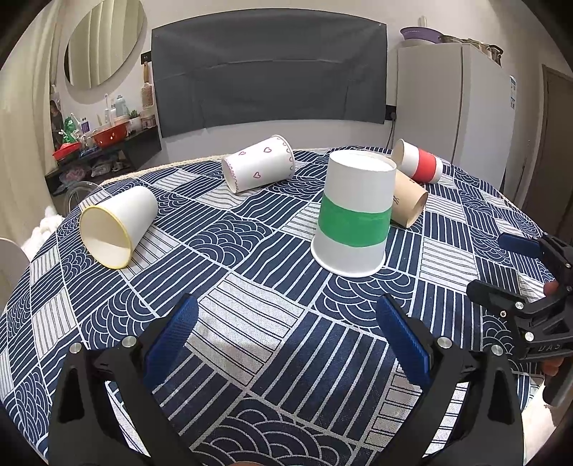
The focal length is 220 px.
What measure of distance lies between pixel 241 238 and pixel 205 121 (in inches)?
36.18

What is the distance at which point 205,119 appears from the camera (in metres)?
0.890

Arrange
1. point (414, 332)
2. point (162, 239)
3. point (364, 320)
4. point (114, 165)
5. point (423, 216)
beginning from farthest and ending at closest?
1. point (114, 165)
2. point (423, 216)
3. point (162, 239)
4. point (364, 320)
5. point (414, 332)

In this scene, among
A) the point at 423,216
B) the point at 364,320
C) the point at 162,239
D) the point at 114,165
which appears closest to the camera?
the point at 364,320

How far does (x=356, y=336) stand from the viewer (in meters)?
0.133

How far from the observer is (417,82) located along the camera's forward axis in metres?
0.726

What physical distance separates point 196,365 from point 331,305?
4.11 inches

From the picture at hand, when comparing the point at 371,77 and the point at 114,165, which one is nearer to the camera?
the point at 114,165

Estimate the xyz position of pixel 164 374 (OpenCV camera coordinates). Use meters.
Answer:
(-0.049, 0.056, 0.065)

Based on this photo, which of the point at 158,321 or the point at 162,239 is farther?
the point at 162,239

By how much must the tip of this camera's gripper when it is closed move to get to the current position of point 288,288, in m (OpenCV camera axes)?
(0.002, 0.008, 0.040)

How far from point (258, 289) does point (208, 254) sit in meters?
0.067

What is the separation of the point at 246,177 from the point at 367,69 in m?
1.024

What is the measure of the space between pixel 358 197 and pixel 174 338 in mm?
138

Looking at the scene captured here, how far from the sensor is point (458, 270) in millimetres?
173

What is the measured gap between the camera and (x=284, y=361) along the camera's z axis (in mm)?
121

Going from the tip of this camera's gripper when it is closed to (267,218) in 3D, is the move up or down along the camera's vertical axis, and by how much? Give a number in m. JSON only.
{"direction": "up", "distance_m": 0.053}

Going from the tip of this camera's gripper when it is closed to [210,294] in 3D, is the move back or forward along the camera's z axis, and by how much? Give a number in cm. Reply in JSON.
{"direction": "forward", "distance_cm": 3.4}

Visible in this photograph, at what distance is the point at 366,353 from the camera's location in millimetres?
121

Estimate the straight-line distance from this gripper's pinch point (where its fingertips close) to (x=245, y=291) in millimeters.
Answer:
50

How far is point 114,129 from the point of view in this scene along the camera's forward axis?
58.0 centimetres

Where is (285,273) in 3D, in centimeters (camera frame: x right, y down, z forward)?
(0.0, 3.4, 18.3)

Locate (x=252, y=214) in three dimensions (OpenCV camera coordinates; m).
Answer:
(-0.040, -0.022, 0.259)

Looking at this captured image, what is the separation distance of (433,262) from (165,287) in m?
0.255

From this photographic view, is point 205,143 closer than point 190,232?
No

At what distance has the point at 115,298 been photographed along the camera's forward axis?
0.152 m

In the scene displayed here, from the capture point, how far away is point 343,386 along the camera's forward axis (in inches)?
4.13
